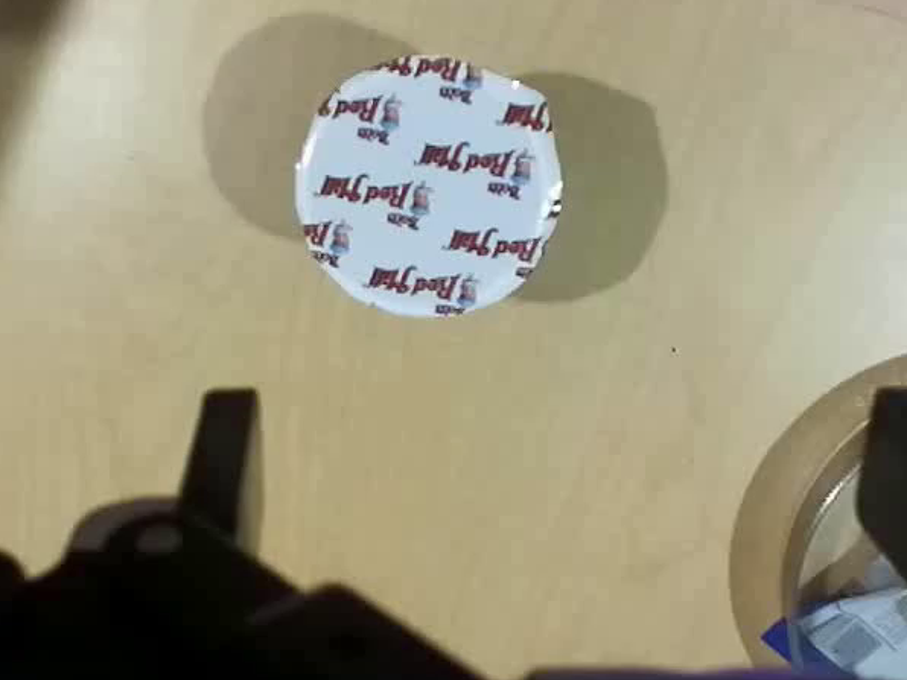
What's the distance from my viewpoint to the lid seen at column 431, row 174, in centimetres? 40.8 cm
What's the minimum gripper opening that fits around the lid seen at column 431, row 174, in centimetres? 9.6 cm
